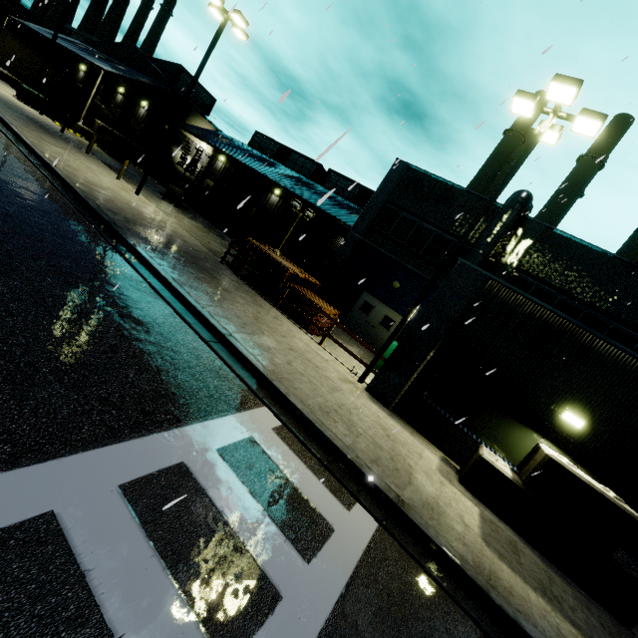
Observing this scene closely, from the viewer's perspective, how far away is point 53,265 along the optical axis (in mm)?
6332

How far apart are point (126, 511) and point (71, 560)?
57cm

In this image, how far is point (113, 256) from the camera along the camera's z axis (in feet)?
27.9

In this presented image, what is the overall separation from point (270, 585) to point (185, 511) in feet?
3.84

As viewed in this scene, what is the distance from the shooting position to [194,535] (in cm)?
330

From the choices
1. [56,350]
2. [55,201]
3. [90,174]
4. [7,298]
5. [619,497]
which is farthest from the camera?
[90,174]

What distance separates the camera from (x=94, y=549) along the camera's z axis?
270 centimetres

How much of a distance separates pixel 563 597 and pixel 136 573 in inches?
306

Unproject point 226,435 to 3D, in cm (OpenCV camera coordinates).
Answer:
(-143, 180, 495)

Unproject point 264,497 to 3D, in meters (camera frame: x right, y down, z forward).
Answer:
(-0.73, 2.41, 4.30)

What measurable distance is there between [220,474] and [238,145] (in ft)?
116

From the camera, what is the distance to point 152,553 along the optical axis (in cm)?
293

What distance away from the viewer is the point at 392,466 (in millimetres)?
6730

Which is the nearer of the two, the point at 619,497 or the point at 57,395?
the point at 57,395

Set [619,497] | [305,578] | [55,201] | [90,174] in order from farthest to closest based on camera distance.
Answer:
1. [90,174]
2. [55,201]
3. [619,497]
4. [305,578]

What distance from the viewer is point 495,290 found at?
30.3 feet

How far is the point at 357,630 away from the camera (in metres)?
3.44

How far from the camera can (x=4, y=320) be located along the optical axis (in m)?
4.34

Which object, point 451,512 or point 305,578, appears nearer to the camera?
point 305,578

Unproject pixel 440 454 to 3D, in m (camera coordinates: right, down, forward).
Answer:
(3.49, 3.89, 9.19)

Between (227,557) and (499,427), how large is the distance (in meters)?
8.29

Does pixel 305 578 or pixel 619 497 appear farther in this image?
pixel 619 497

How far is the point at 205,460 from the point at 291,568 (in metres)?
1.66
